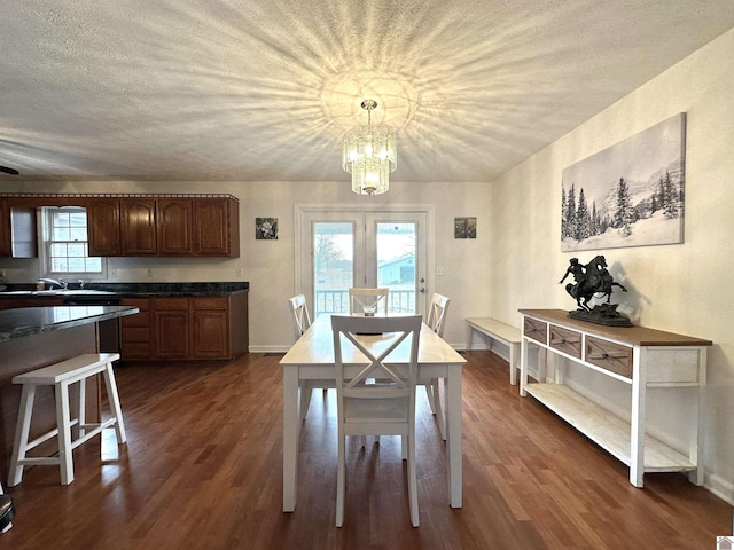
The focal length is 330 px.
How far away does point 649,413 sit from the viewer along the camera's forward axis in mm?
2102

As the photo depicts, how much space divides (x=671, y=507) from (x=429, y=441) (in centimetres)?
123

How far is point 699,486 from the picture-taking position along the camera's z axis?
177 centimetres

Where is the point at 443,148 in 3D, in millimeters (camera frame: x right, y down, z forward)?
(746, -1240, 3256)

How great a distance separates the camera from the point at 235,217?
4410mm

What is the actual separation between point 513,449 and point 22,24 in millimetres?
3534

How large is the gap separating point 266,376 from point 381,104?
9.34 ft

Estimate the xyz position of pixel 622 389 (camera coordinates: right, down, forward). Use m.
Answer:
(1.78, 0.80, 2.32)

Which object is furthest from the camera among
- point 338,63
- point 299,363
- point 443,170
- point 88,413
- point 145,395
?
point 443,170

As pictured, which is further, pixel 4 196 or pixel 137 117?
pixel 4 196

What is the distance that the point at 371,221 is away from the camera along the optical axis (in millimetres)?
4520

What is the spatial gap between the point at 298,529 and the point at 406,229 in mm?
3652

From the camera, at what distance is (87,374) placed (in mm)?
1932

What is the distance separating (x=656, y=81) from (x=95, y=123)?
158 inches

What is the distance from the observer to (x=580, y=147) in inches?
108

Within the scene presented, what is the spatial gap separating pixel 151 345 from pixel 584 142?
4.92 m

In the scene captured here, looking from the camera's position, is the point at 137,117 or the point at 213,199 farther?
the point at 213,199

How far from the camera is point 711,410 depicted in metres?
1.76

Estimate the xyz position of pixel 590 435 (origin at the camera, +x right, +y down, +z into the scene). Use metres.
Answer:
(1.40, 1.01, 2.08)

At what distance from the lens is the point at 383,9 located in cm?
152

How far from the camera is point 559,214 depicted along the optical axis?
10.0 feet

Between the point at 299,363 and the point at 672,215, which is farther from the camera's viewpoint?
the point at 672,215

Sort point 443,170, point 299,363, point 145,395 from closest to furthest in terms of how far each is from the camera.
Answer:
point 299,363 → point 145,395 → point 443,170
